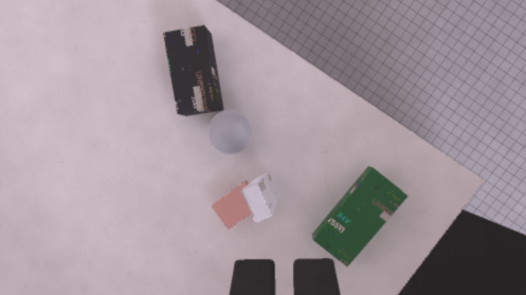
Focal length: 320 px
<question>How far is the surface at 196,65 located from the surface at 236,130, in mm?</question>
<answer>100 mm</answer>
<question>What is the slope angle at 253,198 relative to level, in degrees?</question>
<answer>0 deg</answer>
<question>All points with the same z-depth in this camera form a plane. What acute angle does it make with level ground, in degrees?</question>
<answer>7 deg</answer>
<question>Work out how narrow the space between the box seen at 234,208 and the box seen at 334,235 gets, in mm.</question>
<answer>80 mm</answer>
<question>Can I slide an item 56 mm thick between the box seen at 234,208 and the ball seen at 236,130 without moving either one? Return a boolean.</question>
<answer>False</answer>
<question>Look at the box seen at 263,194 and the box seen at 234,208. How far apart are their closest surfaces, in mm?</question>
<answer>5 mm</answer>
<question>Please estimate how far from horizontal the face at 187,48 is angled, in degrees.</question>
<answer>0 deg</answer>
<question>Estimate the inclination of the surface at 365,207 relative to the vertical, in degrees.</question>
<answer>90 deg</answer>
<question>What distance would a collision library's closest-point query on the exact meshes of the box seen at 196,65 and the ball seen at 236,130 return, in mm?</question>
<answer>6 mm</answer>
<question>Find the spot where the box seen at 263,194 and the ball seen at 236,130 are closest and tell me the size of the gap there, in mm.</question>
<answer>40 mm</answer>
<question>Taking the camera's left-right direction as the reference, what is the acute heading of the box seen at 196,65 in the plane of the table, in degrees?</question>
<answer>81 deg</answer>
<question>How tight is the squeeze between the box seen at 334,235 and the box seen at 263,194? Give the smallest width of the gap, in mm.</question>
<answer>68 mm</answer>
